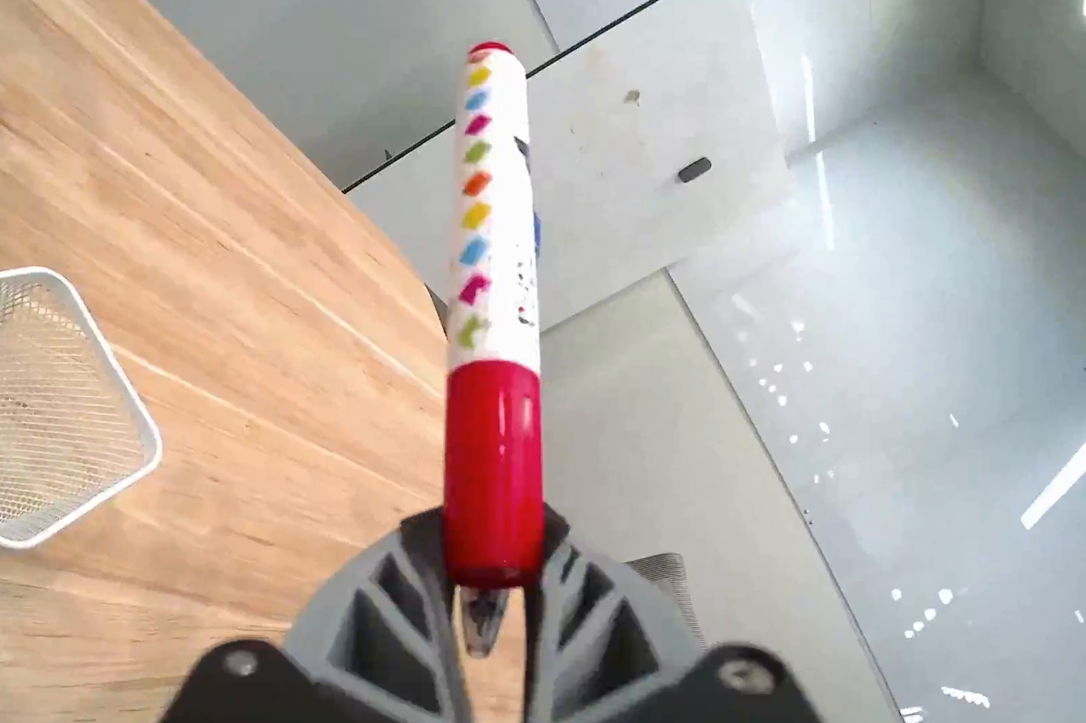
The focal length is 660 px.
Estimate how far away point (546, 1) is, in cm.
216.4
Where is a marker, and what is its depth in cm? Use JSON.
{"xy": [495, 518], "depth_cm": 10.2}
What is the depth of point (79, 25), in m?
0.56
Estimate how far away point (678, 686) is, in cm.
7.2
